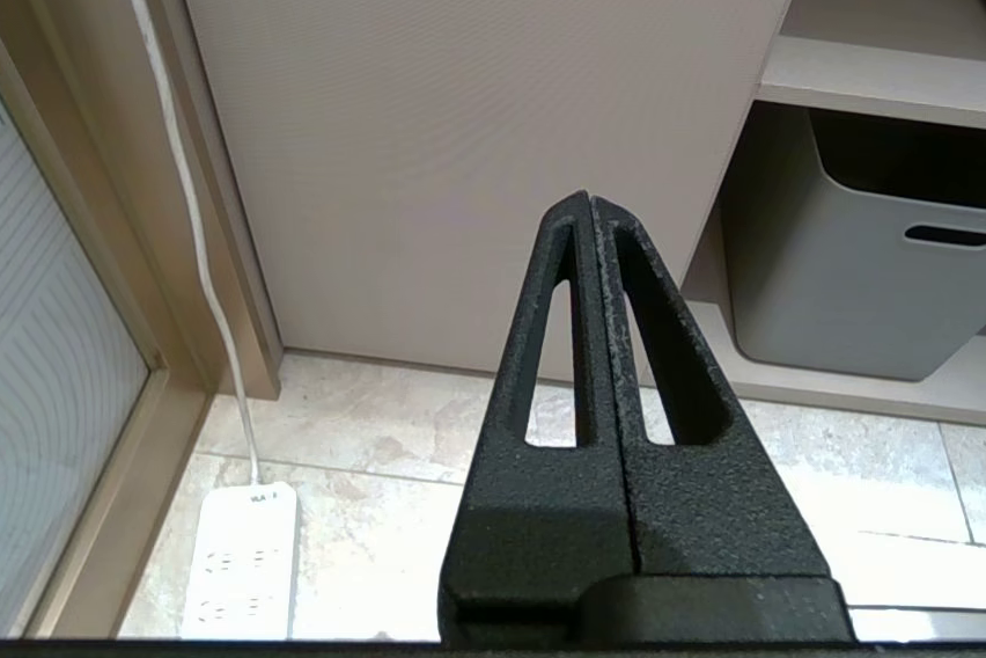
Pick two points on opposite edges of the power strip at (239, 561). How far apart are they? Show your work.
Physical span ≈ 9.4 cm
Endpoints: (193, 556), (296, 568)
Span in the image = √((296 − 193)² + (568 − 556)²) = 104 px
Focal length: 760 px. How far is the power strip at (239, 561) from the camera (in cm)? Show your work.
Depth = focal length × physical span / span in the image = 760 × 9.4 / 104 = 68.7 cm
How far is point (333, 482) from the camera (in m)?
0.768
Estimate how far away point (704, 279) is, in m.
0.935
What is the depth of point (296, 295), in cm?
78.0
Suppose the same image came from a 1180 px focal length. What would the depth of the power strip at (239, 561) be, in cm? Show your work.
Depth = focal length × physical span / span in the image = 1180 × 9.4 / 104 = 106.7 cm
